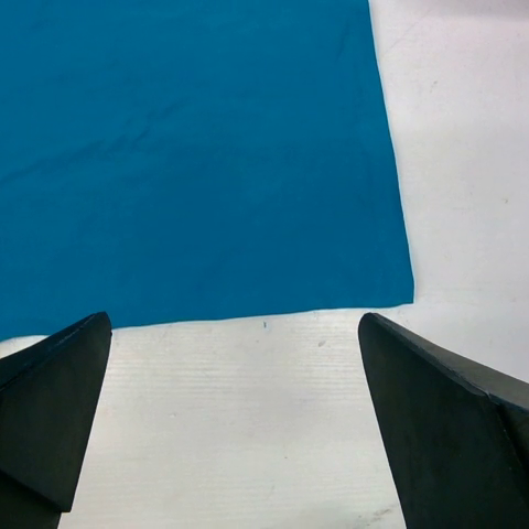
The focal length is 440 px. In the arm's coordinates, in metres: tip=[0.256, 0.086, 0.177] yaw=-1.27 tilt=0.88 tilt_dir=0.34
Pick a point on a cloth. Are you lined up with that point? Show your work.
Cloth: at (147, 162)
Where the gripper would land if it went straight down: (247, 296)
Error right in the image ≈ -0.073 m
Error up in the image ≈ 0.097 m
Image right, in the arm's axes = (cos(yaw), sin(yaw)) = (cos(-1.27), sin(-1.27)) = (0.296, -0.955)
Image up, in the arm's axes = (-sin(yaw), cos(yaw)) = (0.955, 0.296)
Move = error right × image right + error up × image up = -0.073 × (0.296, -0.955) + 0.097 × (0.955, 0.296) = (0.071, 0.098) m
Target = tip + move = (0.256, 0.086) + (0.071, 0.098) = (0.327, 0.184) m
Length of the move = √(0.071² + 0.098²) = 0.121 m
Lined up (within 0.02 m)? 0.121 ≥ 0.02, so no
